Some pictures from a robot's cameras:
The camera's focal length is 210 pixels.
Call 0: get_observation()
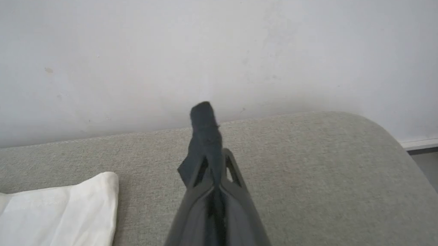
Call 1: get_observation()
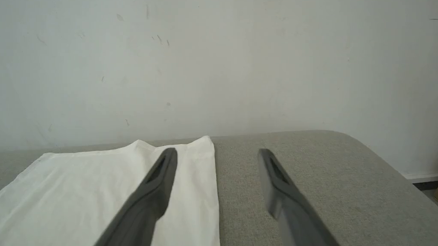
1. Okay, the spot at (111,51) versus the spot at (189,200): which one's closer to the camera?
the spot at (189,200)
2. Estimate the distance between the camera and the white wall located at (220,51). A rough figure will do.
around 513 mm
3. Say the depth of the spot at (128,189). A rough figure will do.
around 311 mm
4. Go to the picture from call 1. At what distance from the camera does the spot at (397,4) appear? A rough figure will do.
around 479 mm
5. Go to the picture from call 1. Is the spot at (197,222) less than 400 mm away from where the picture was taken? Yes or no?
yes
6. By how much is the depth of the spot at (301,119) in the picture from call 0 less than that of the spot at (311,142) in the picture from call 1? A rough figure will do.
156 mm
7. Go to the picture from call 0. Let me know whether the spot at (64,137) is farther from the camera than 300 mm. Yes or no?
yes
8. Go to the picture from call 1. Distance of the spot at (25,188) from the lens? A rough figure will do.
around 329 mm
